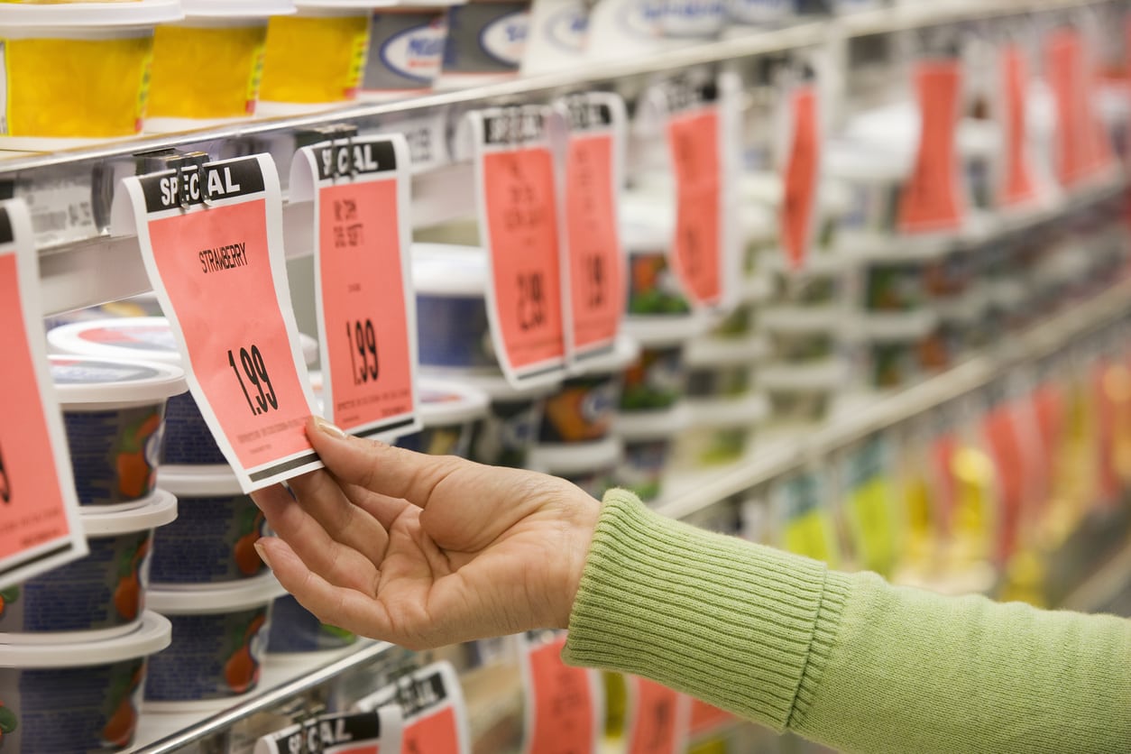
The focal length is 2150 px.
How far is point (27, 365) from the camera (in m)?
0.934
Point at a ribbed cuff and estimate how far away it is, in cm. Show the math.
Location: (704, 614)
Endpoints: (584, 571), (827, 657)
Size in pixels = sqrt((827 - 584)**2 + (657 - 571)**2) = 258 px
Actual size ~ 14.0 cm
Distance = focal length * actual size / size in pixels = 2150 * 14.0 / 258 = 116.7 cm
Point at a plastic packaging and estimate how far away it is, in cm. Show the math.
Location: (114, 424)
Endpoints: (114, 358), (115, 509)
Size in pixels = sqrt((115 - 114)**2 + (509 - 358)**2) = 151 px
Actual size ~ 7.5 cm
Distance = focal length * actual size / size in pixels = 2150 * 7.5 / 151 = 106.8 cm
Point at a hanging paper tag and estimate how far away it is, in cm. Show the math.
Location: (228, 307)
Endpoints: (188, 170), (280, 481)
Size in pixels = sqrt((280 - 188)**2 + (481 - 170)**2) = 324 px
Actual size ~ 15.4 cm
Distance = focal length * actual size / size in pixels = 2150 * 15.4 / 324 = 102.2 cm
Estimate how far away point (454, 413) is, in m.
1.286
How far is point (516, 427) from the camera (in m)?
1.384
